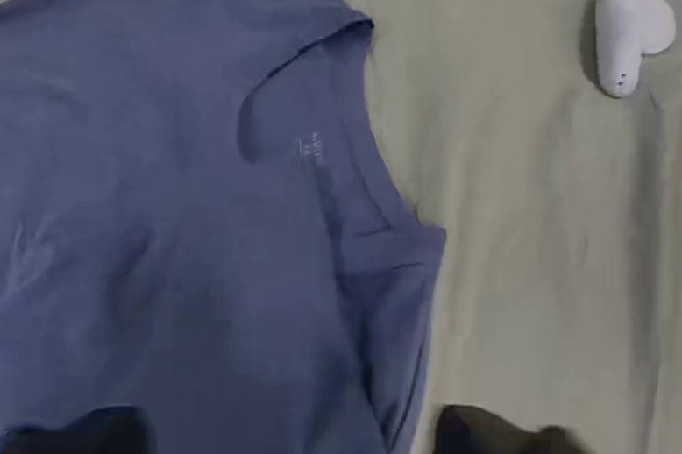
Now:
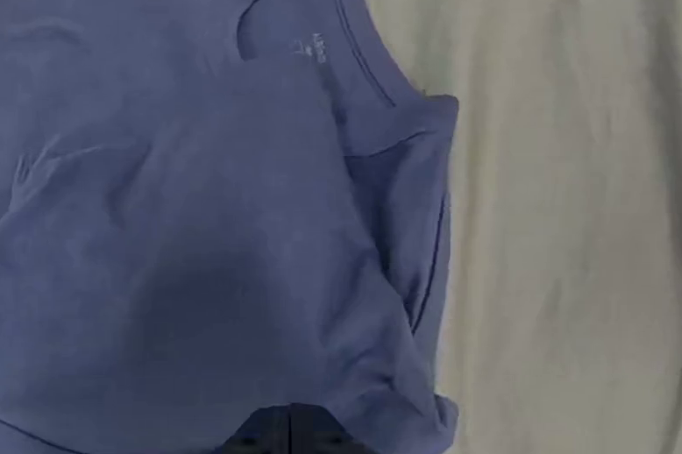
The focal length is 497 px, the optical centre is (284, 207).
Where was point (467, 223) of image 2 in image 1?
[444, 347]
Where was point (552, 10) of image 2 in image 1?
[545, 126]
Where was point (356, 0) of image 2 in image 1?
[356, 99]
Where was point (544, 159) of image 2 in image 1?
[521, 287]
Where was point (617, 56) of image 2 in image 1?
[602, 179]
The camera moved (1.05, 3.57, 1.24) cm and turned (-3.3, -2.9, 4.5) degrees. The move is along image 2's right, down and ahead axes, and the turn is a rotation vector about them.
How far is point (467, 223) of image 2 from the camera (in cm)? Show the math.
Match in image 1: (444, 347)
Lens distortion: too large to triangulate
Depth by eye ~ 18.6 cm
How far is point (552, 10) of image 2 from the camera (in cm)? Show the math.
Match in image 1: (545, 126)
Lens distortion: too large to triangulate
Depth by eye ~ 24.1 cm
